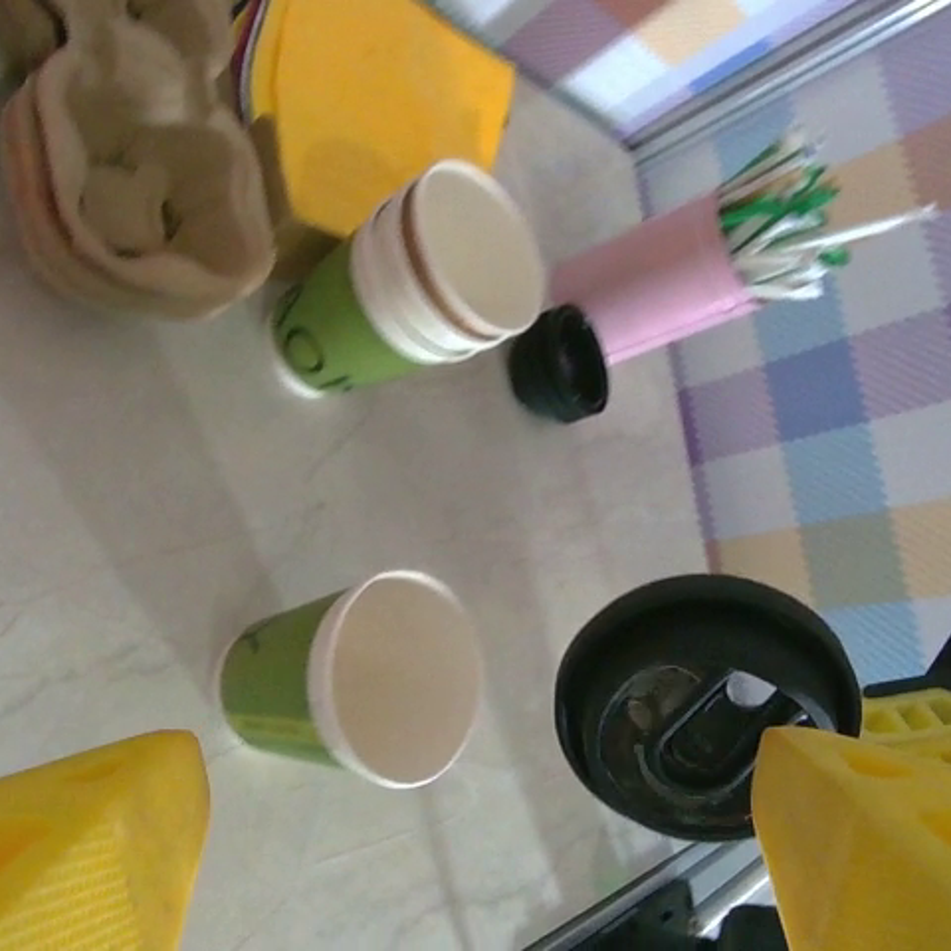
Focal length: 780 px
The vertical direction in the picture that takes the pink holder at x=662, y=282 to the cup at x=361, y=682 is down.
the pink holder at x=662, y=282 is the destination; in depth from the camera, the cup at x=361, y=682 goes farther
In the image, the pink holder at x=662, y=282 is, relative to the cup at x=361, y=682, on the right.
